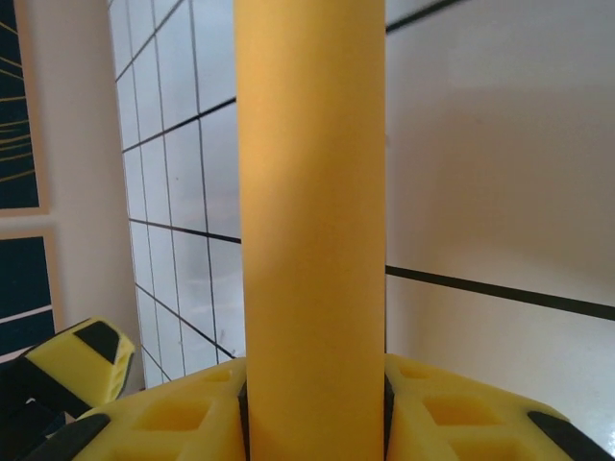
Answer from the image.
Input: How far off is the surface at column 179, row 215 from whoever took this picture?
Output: 384 millimeters
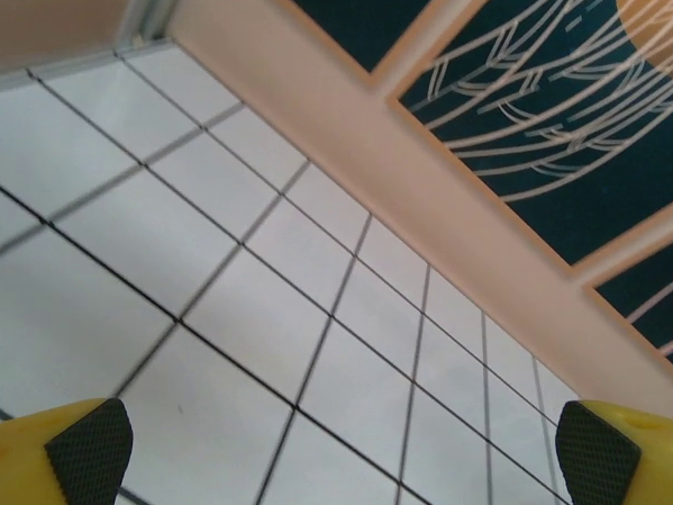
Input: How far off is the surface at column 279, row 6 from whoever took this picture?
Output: 485 millimeters
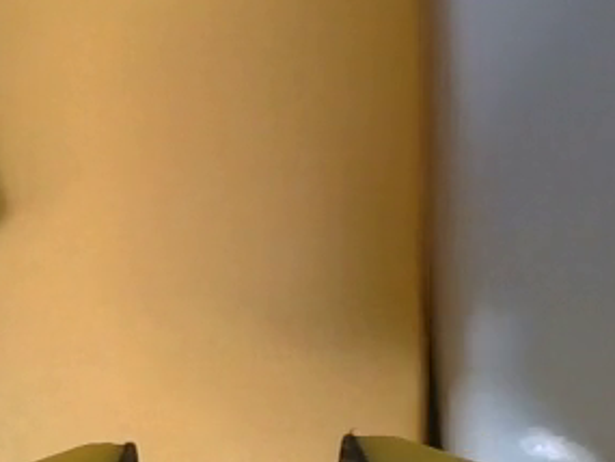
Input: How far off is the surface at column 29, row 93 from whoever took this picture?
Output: 121 millimeters
